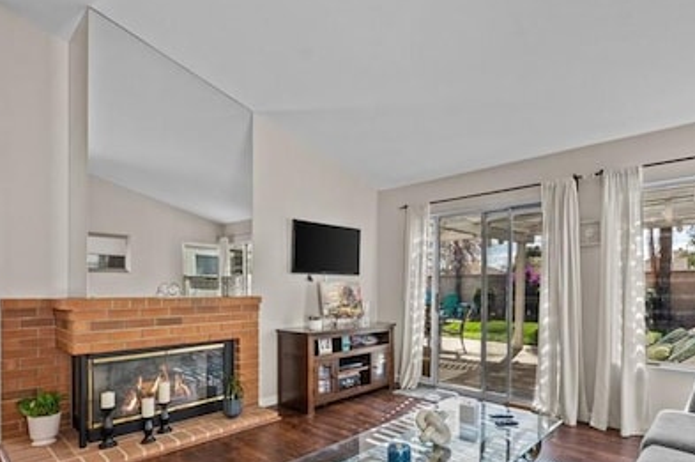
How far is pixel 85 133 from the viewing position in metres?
3.38

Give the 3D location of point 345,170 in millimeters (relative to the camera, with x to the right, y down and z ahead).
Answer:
(24, -641, 4871)

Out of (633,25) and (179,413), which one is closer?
(633,25)

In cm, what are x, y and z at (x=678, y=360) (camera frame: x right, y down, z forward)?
(266, 104, 292)

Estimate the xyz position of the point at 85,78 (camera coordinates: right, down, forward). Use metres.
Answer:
(-1.83, -1.05, 3.39)

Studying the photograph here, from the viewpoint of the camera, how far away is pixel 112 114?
347 cm

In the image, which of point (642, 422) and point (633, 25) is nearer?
point (633, 25)

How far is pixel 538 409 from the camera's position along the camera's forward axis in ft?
11.2

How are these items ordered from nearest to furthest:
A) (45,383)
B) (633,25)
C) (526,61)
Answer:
(633,25) → (526,61) → (45,383)

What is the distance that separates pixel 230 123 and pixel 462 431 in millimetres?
3194

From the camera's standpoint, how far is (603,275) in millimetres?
3190

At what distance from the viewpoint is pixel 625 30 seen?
2263mm

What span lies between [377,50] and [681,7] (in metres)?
1.70

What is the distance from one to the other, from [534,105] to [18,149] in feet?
12.2

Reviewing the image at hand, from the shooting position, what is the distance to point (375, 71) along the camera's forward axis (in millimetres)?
3131

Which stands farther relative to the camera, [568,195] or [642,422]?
[568,195]

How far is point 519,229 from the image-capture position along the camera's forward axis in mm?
4046

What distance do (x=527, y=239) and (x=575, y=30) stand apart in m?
2.08

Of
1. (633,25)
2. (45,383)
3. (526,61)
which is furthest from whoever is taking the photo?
(45,383)

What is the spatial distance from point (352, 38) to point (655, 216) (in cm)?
274

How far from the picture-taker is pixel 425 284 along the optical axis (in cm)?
461

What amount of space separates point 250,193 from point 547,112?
8.61 feet

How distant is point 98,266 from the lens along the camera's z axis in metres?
3.23
